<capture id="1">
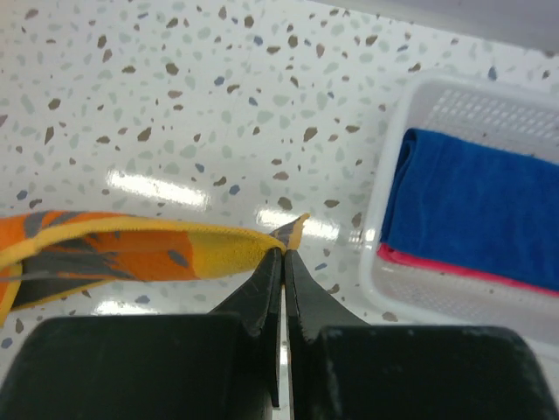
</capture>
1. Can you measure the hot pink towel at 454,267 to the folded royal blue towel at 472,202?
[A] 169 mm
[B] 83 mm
[B] 83 mm
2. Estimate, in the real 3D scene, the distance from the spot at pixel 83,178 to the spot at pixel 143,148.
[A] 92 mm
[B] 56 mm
[A] 92 mm
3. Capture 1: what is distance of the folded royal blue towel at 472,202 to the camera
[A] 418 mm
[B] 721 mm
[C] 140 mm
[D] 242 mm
[A] 418 mm
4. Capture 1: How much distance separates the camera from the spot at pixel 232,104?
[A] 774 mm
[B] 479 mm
[B] 479 mm
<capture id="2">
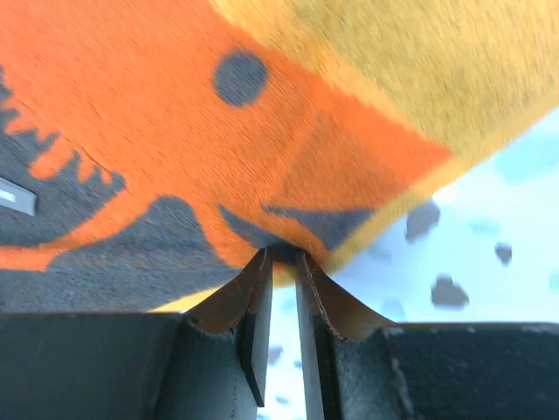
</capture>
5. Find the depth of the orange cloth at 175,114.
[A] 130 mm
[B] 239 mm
[A] 130 mm
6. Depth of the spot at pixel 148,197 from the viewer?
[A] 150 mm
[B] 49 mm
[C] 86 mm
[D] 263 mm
[A] 150 mm
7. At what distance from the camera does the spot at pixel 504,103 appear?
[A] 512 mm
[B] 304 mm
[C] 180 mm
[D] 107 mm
[D] 107 mm
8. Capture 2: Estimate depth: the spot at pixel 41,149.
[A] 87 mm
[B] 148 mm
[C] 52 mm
[B] 148 mm
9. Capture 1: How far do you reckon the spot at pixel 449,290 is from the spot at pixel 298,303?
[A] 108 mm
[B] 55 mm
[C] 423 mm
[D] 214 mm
[C] 423 mm
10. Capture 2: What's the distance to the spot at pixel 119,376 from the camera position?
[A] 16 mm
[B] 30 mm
[B] 30 mm
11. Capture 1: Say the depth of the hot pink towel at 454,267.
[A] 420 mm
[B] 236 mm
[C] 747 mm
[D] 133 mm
[A] 420 mm
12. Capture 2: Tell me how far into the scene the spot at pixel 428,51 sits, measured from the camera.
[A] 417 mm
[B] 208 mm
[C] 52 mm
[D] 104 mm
[D] 104 mm
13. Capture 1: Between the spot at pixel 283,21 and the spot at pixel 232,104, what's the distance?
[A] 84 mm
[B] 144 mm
[B] 144 mm
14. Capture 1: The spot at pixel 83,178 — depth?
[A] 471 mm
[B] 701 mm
[A] 471 mm
